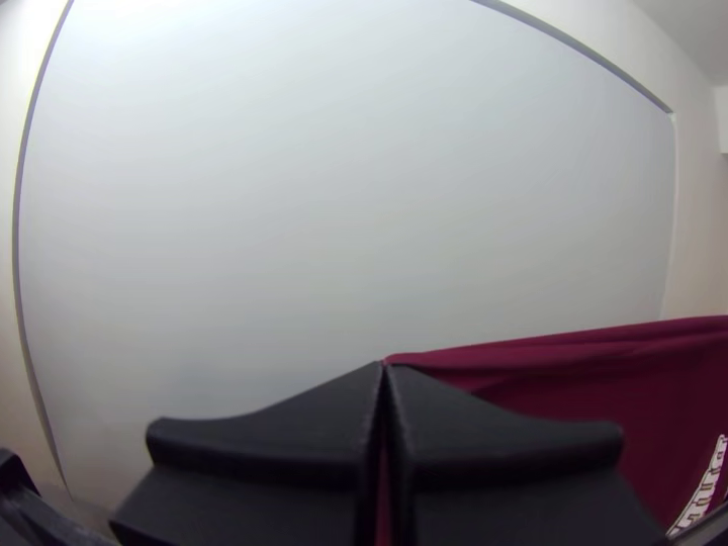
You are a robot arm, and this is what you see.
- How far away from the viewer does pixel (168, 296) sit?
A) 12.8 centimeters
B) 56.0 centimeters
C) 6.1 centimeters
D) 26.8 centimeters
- B) 56.0 centimeters
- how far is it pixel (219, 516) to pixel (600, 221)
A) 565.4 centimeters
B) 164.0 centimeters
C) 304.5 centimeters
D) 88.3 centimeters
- D) 88.3 centimeters
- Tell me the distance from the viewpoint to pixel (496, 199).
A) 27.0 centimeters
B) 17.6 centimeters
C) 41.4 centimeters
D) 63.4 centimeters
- D) 63.4 centimeters
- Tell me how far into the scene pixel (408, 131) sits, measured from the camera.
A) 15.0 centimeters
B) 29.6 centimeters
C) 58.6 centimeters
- C) 58.6 centimeters
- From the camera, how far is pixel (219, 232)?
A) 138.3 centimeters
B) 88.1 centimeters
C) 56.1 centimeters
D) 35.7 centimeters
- C) 56.1 centimeters
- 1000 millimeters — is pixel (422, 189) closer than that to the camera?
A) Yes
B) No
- A) Yes
